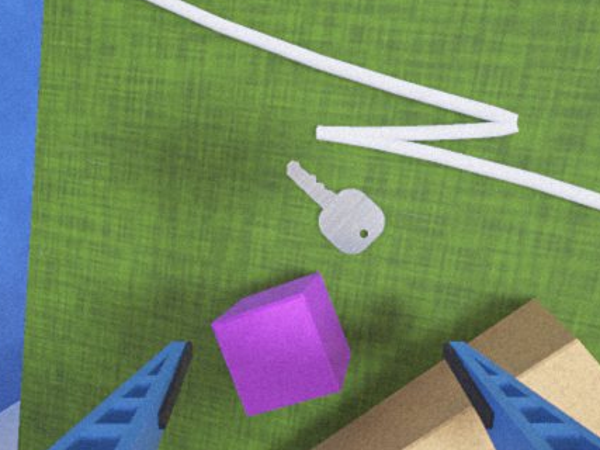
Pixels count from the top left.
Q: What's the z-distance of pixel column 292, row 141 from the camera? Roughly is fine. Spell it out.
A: two hundred eleven millimetres
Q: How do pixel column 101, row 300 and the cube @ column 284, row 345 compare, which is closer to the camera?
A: the cube @ column 284, row 345
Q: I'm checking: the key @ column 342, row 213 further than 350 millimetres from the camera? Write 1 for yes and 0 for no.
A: 0
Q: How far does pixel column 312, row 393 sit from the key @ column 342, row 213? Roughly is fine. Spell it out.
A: seventy-seven millimetres
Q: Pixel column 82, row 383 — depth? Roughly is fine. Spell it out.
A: two hundred fifty-two millimetres
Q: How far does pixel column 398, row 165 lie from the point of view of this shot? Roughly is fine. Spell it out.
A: two hundred two millimetres
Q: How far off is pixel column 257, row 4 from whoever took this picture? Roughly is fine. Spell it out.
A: two hundred eight millimetres
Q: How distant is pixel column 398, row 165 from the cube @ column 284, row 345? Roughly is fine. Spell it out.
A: ninety-one millimetres
